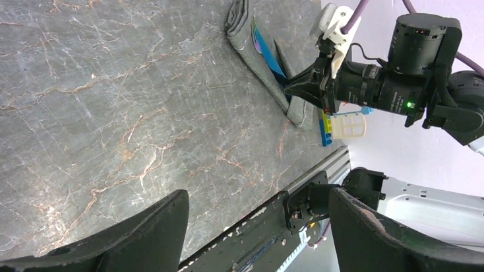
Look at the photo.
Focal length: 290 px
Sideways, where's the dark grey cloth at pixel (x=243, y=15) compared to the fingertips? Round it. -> 2 centimeters to the left
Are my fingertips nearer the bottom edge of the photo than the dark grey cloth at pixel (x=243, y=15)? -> yes
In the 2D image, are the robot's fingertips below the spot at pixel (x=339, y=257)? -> no
